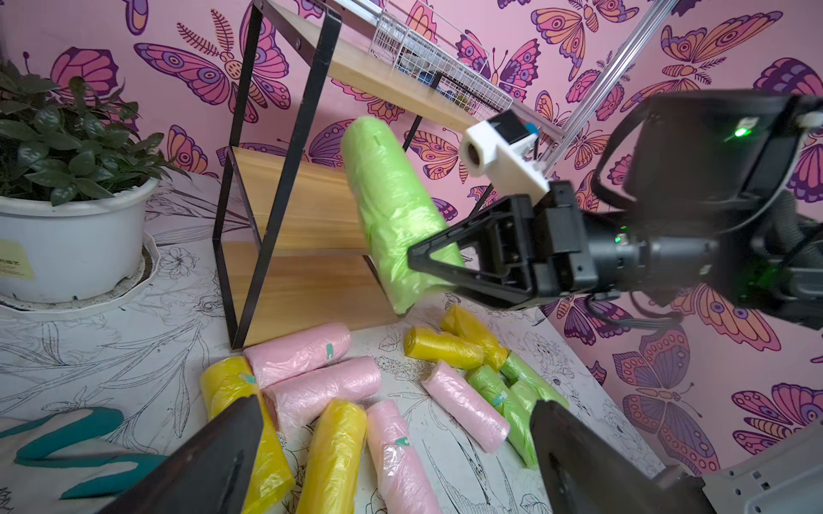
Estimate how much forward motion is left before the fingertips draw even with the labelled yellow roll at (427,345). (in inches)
12.1
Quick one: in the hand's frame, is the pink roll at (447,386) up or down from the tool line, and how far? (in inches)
11.3 down
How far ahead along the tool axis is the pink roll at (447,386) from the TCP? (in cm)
24.7
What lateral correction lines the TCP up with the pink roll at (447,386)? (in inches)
3.0 to the right
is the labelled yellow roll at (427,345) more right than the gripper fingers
Yep
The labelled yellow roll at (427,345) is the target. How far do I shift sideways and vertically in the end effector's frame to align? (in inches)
1.9 to the right, then 10.5 down
